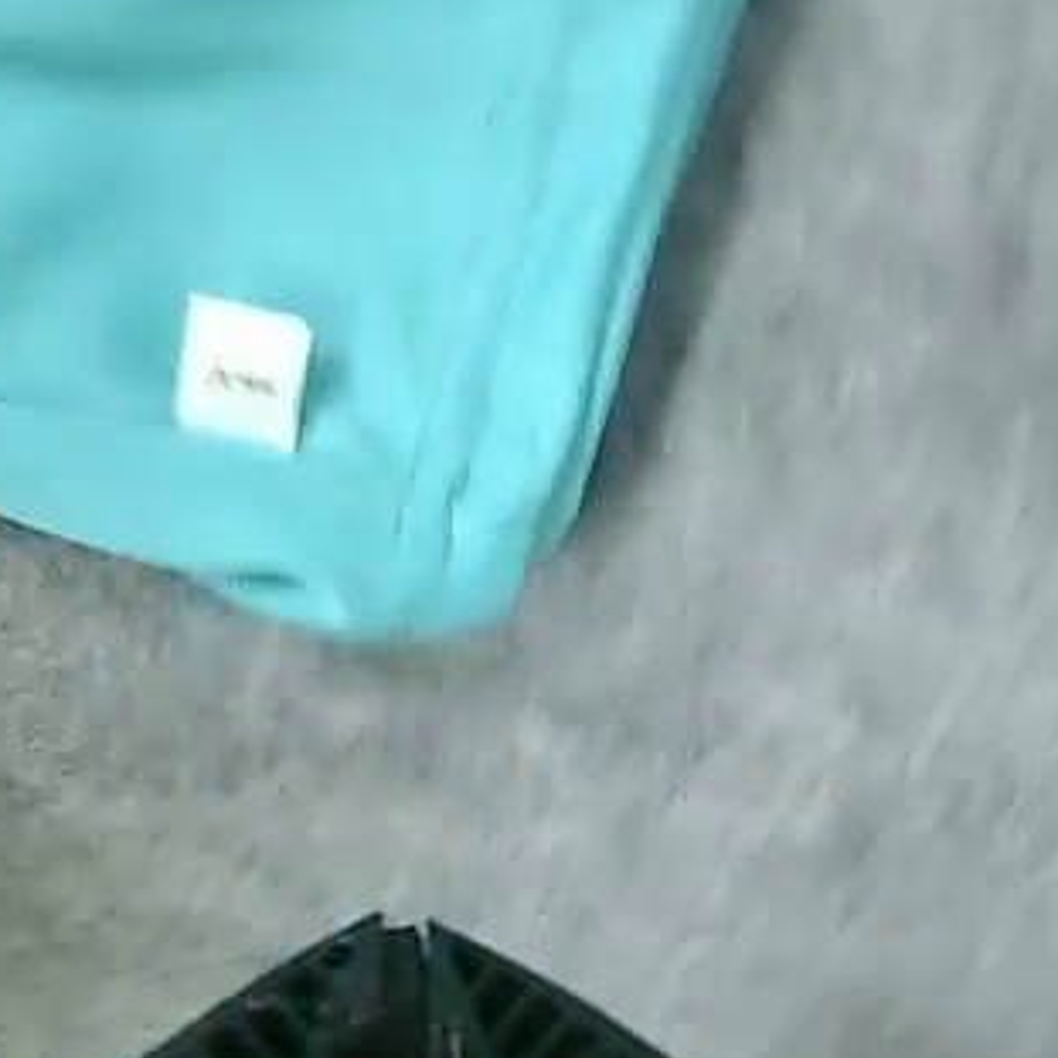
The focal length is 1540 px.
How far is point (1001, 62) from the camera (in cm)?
19.6
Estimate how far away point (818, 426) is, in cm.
21.3
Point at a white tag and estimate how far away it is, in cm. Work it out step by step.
Position in the image: (246, 355)
Edges: (234, 436), (252, 308)
Apparent size = sqrt((252 - 234)^2 + (436 - 308)^2) = 129 px
Actual size: about 1.7 cm
Depth = focal length * actual size / apparent size = 1540 * 1.7 / 129 = 20.3 cm
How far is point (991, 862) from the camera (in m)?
0.24
